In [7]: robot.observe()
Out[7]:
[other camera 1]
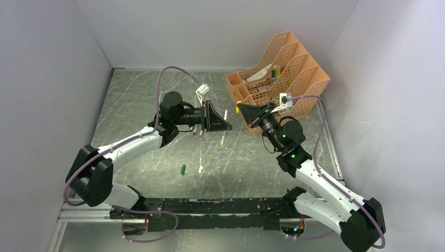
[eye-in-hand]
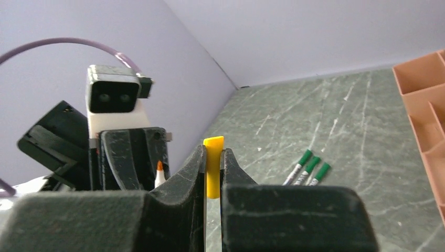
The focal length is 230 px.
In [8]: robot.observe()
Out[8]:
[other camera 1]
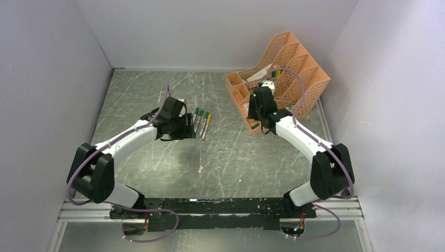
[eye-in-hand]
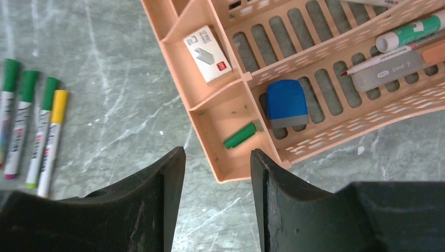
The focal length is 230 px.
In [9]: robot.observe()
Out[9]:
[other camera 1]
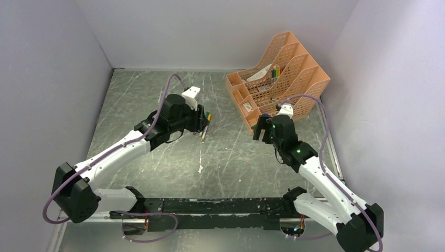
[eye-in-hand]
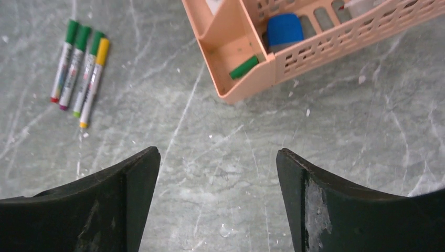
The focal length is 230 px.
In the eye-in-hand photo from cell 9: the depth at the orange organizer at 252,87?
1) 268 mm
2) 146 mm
1
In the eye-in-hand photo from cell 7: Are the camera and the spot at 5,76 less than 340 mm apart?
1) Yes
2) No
2
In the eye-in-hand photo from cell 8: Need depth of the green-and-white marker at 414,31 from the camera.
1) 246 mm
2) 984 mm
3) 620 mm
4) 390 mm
1
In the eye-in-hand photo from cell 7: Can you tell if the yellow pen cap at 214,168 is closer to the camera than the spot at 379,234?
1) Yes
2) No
1
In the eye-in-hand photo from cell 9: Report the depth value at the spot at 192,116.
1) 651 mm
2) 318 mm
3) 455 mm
2
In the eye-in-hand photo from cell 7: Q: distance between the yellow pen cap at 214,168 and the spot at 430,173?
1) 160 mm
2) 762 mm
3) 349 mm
3
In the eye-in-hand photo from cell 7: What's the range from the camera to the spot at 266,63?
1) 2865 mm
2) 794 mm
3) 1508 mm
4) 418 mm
2
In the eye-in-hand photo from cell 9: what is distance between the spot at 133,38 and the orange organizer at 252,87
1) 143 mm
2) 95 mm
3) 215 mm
3
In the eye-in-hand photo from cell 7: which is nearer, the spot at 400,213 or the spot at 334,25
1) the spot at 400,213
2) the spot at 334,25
1
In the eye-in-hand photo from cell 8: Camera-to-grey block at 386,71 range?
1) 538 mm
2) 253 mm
2
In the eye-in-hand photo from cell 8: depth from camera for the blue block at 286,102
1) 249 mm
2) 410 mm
1
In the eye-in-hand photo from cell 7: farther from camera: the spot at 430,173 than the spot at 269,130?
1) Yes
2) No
2
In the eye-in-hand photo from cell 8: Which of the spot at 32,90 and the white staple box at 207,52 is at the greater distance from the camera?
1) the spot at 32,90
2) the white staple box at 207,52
1
